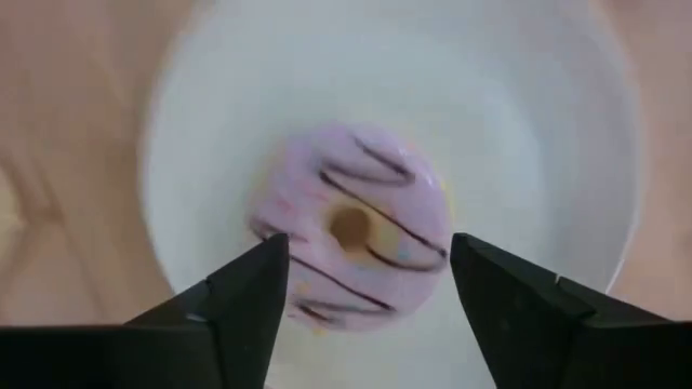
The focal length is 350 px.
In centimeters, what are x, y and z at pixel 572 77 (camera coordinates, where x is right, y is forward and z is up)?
(9.8, 14.9, 4.9)

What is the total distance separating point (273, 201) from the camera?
0.15 meters

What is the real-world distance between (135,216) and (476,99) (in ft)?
0.56

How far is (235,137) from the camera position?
155 mm

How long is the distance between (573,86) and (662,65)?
5.5 centimetres

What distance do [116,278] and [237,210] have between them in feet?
0.24

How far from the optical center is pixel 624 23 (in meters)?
0.16

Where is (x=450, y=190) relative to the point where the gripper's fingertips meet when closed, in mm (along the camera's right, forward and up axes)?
(39, 55, 19)

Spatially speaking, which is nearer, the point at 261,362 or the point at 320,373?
the point at 261,362

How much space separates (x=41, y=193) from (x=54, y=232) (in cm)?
1.9

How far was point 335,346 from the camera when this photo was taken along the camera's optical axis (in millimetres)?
164

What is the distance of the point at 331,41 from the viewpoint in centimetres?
15.3

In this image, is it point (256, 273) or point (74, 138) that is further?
point (74, 138)

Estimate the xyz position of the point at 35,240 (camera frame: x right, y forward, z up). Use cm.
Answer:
(-14.6, 16.3, -2.3)

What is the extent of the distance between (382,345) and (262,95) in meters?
0.13

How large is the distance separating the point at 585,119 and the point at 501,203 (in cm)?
5.1

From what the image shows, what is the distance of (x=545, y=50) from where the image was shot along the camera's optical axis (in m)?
0.15

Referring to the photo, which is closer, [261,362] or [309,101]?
[261,362]

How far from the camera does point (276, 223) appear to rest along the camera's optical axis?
0.501ft

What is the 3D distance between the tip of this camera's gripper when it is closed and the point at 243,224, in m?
0.08

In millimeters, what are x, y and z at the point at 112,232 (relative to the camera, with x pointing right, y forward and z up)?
(-112, 168, -19)

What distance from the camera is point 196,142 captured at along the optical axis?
149 mm

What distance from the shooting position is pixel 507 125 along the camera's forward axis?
16.1cm

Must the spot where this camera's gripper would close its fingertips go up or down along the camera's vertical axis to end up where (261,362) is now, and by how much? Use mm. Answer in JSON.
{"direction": "down", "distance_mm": 20}

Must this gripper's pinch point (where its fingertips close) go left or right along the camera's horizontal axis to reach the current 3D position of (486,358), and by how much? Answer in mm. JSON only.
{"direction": "right", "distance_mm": 25}
